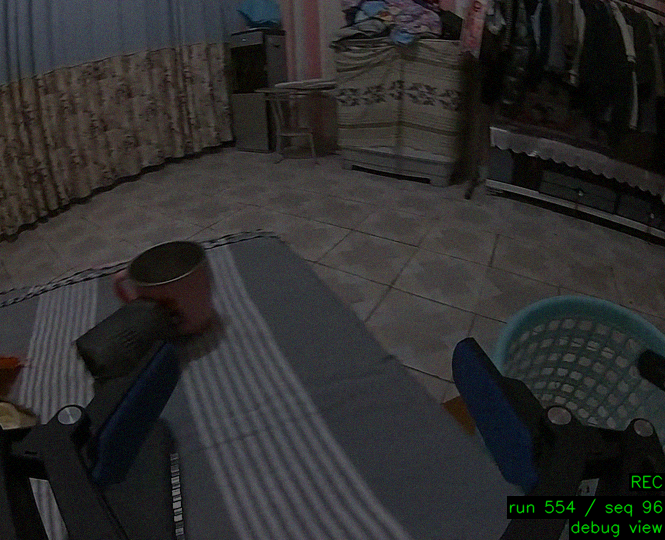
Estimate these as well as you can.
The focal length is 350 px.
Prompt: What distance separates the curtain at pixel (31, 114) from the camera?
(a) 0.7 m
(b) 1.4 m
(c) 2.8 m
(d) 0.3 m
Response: (b) 1.4 m

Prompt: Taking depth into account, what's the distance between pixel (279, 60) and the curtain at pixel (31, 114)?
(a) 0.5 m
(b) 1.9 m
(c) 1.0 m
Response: (b) 1.9 m

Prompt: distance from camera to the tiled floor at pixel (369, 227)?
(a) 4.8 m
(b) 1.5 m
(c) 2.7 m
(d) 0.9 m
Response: (b) 1.5 m

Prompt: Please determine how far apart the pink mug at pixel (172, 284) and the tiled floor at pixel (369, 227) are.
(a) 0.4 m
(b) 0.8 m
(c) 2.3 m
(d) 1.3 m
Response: (d) 1.3 m

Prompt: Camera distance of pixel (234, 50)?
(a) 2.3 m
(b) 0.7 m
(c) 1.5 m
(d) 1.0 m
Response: (a) 2.3 m

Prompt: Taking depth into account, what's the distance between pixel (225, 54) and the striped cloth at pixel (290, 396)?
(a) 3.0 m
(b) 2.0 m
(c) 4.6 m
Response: (a) 3.0 m

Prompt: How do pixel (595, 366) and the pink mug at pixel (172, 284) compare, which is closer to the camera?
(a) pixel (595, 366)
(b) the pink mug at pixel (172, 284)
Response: (b) the pink mug at pixel (172, 284)

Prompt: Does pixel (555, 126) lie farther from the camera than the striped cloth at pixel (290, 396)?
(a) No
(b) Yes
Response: (b) Yes

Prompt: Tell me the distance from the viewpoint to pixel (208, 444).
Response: 0.2 m

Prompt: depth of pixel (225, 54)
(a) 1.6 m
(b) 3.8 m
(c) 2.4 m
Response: (c) 2.4 m

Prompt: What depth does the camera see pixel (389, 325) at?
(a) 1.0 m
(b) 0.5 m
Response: (a) 1.0 m

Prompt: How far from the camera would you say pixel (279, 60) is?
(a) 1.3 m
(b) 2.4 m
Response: (b) 2.4 m

